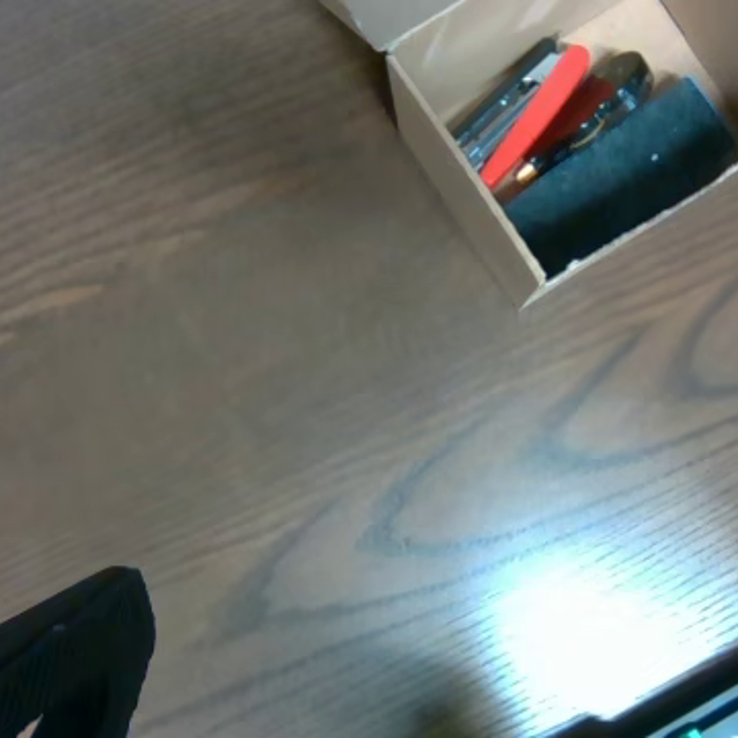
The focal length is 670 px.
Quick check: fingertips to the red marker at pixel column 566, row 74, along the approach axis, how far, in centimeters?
36.1 centimeters
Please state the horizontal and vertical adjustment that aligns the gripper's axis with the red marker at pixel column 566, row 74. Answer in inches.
right 2.7 inches; up 2.2 inches
